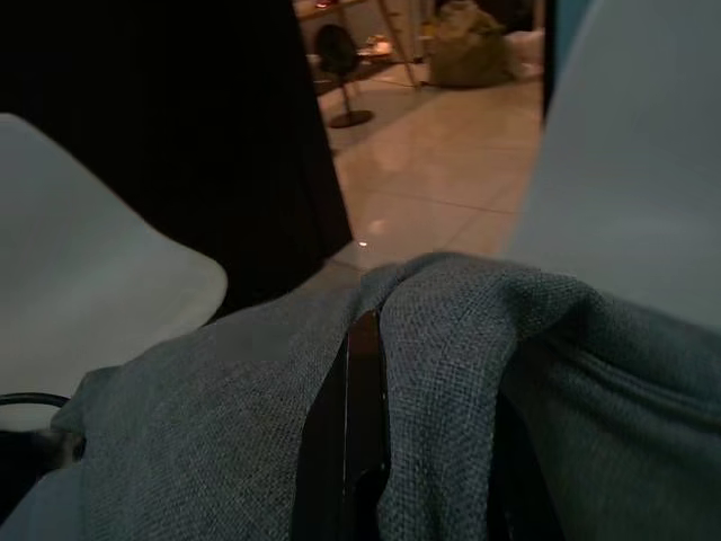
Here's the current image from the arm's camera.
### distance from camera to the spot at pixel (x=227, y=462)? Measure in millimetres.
Its depth is about 87 mm.

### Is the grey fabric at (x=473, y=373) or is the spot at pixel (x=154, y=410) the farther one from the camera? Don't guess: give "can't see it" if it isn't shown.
The spot at pixel (x=154, y=410), it's more distant.

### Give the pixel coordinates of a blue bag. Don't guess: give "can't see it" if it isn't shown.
can't see it

